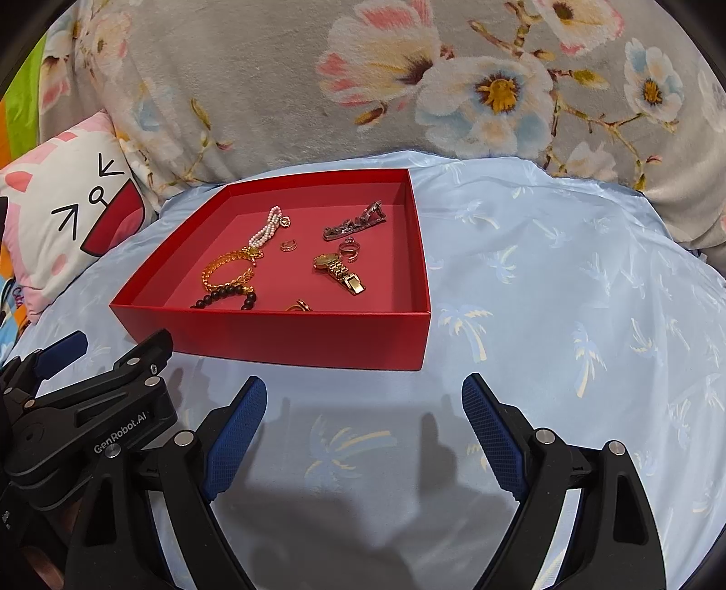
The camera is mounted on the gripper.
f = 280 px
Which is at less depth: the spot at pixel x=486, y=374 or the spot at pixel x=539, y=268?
the spot at pixel x=486, y=374

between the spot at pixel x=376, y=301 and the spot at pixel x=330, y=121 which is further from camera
the spot at pixel x=330, y=121

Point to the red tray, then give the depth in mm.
x=291, y=332, 150 mm

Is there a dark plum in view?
no

